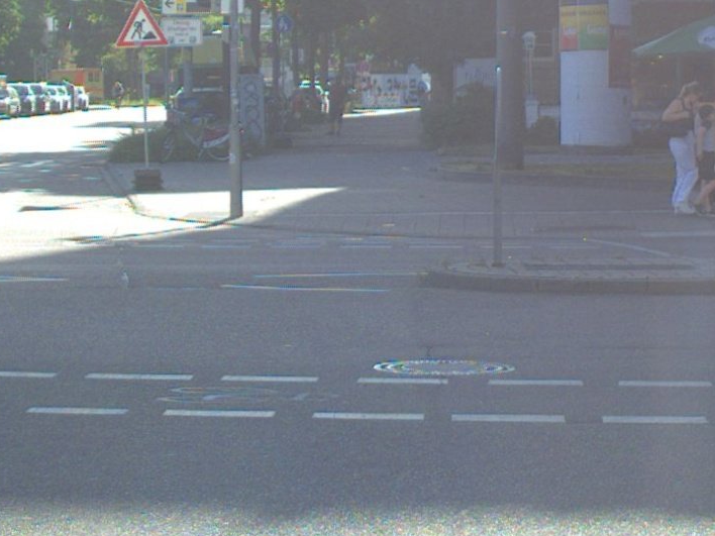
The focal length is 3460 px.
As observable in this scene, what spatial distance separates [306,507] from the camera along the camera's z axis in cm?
1302

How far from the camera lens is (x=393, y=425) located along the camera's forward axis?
1617 cm

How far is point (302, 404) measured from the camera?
671 inches

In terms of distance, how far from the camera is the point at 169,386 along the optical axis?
1801cm

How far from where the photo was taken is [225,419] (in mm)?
16457

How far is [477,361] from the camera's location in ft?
64.1

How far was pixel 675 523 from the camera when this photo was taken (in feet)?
42.1

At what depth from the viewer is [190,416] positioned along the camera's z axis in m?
16.4

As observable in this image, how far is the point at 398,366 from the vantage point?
756 inches
